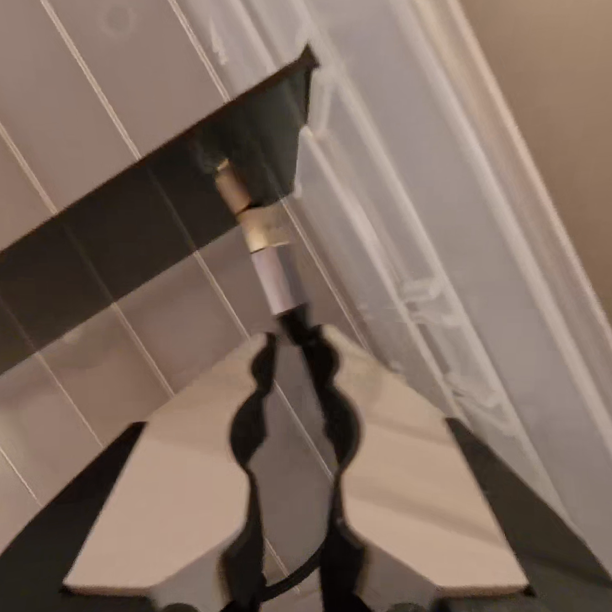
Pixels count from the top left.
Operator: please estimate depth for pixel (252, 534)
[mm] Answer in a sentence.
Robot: Pixel (252, 534) is at a depth of 67 mm.
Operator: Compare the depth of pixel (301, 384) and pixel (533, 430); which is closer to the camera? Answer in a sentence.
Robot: Between pixel (533, 430) and pixel (301, 384), the nearer to the camera turns out to be pixel (533, 430).
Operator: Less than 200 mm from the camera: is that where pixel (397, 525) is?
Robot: Yep.
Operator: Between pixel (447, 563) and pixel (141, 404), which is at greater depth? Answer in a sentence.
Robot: Of the pair pixel (447, 563) and pixel (141, 404), the one farther out is pixel (141, 404).
